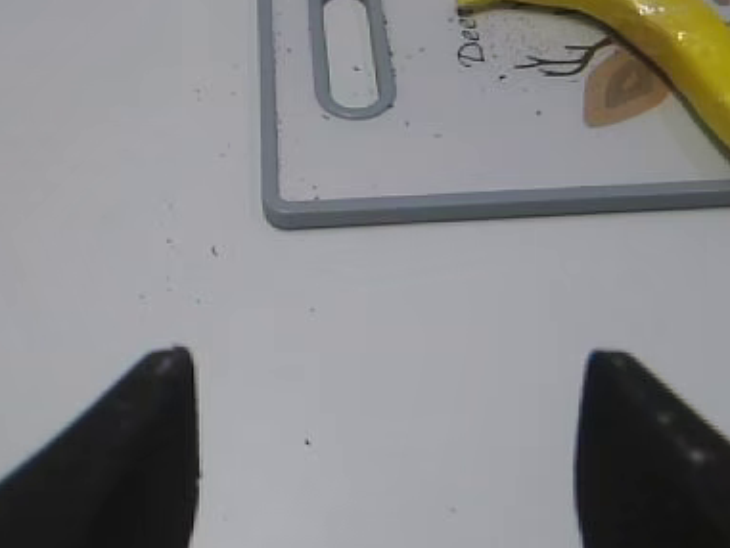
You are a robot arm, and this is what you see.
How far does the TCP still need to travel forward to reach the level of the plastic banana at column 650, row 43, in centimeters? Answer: 36.2cm more.
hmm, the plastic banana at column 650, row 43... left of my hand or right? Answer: Pretty sure it's right.
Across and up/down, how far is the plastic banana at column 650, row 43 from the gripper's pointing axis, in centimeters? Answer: Move the gripper 13.7cm right and 3.8cm down.
